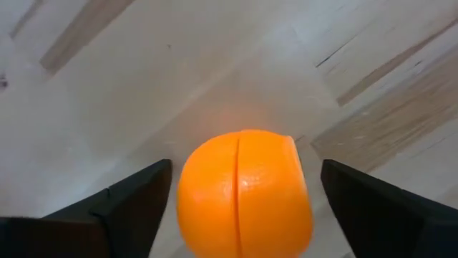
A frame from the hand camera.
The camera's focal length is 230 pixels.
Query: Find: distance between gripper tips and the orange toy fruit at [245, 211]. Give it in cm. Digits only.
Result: 4
